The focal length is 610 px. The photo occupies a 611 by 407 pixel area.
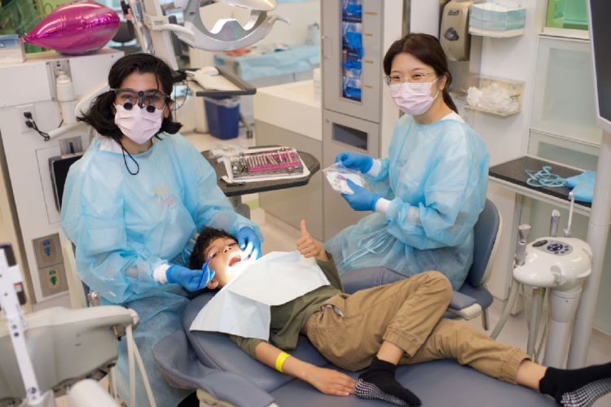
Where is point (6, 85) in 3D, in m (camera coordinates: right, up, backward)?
(-1.28, 0.51, -2.61)

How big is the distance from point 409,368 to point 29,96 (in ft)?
6.59

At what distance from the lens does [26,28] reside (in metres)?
3.72

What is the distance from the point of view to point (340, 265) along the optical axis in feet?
7.81

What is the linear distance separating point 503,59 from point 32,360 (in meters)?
2.27

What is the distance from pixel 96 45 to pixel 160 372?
1.61m

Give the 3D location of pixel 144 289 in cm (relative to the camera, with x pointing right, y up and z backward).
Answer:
(-52, -28, -197)

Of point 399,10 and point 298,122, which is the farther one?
point 298,122

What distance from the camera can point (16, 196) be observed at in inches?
108

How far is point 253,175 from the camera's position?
8.47ft

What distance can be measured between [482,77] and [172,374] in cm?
194

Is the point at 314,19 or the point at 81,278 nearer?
the point at 81,278

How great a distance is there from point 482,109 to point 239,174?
112 centimetres

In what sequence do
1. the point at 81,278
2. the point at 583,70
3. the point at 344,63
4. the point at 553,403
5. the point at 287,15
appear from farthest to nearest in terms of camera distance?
the point at 287,15
the point at 344,63
the point at 583,70
the point at 81,278
the point at 553,403

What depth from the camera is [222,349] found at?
1780 mm

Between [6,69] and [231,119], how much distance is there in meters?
3.00

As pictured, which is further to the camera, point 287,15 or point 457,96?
point 287,15

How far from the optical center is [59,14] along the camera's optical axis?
2.62 m

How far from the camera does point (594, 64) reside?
163 centimetres

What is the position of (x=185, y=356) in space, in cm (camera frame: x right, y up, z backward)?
(-35, -45, -178)

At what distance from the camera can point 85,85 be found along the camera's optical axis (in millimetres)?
2775

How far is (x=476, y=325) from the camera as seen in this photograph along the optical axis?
287 centimetres

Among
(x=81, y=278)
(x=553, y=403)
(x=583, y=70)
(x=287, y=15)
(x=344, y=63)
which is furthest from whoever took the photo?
(x=287, y=15)
